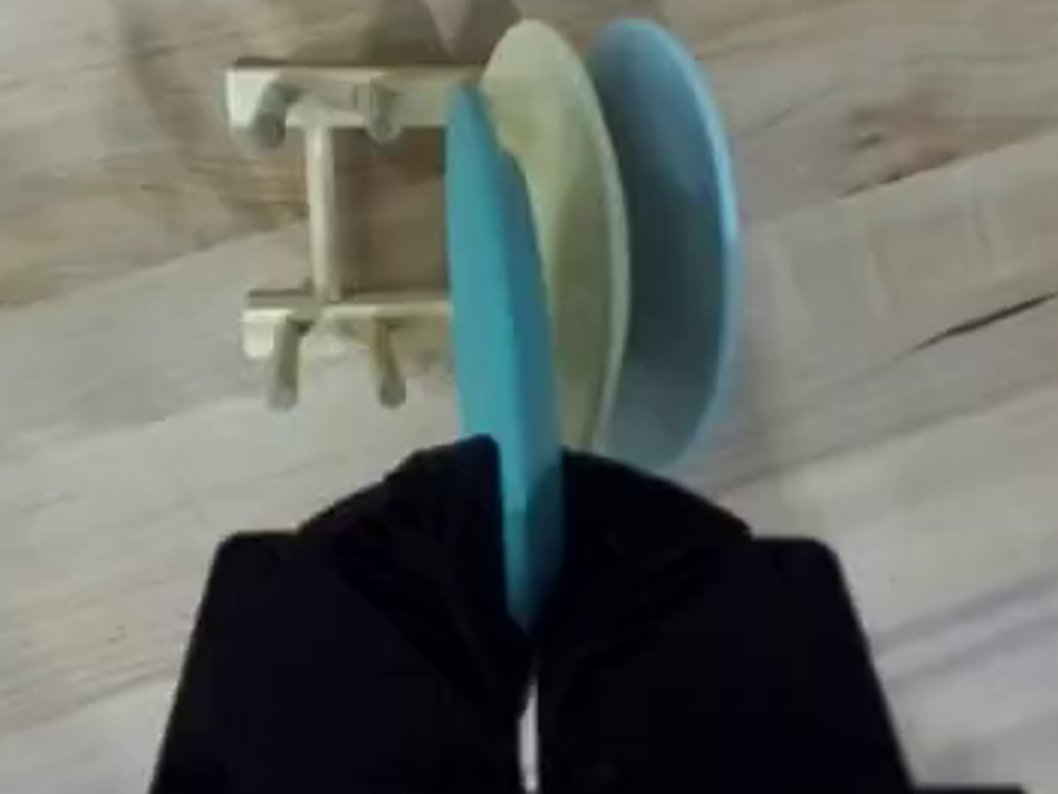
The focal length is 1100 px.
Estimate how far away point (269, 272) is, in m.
0.333
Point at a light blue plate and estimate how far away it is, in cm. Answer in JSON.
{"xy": [659, 106], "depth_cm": 25.1}
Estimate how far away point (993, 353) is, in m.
0.383
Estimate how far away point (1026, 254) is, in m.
0.371
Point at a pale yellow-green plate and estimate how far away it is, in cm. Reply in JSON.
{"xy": [539, 88], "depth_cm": 25.5}
